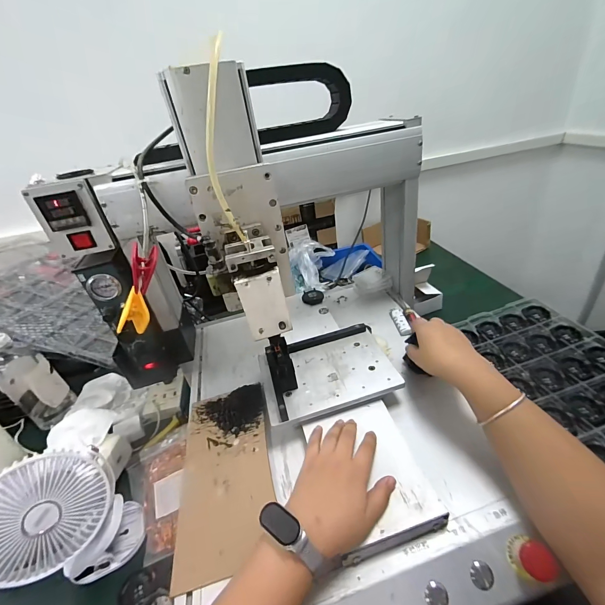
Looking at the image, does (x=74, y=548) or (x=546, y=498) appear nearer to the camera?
(x=546, y=498)

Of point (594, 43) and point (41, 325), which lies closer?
point (41, 325)

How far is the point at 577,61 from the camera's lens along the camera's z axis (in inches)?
42.63

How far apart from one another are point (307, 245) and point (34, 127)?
1228 millimetres

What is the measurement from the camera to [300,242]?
1051 mm

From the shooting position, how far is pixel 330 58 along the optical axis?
1.60m

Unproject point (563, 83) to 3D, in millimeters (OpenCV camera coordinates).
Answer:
(1003, -843, 1148)

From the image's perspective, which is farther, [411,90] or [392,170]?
[411,90]

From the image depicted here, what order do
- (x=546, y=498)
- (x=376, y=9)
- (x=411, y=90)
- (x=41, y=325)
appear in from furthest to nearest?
1. (x=411, y=90)
2. (x=376, y=9)
3. (x=41, y=325)
4. (x=546, y=498)

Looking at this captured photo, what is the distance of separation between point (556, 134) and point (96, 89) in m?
1.96

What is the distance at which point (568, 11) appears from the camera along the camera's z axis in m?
1.07

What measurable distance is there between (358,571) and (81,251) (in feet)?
1.76

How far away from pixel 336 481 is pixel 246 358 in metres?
0.32

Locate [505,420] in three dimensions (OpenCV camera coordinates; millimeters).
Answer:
(228, 131, 345)

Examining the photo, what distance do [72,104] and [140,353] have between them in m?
1.38

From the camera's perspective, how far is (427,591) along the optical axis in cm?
30.8

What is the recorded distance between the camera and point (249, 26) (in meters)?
1.49

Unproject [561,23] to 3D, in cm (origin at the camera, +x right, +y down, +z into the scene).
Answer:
(96.3, -103.9, 110.6)

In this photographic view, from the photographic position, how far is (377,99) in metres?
1.80

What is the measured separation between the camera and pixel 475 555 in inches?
12.63

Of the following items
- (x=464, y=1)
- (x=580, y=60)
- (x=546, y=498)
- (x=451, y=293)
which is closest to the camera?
(x=546, y=498)

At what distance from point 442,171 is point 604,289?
1.13 meters

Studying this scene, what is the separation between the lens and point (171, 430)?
65.8 cm
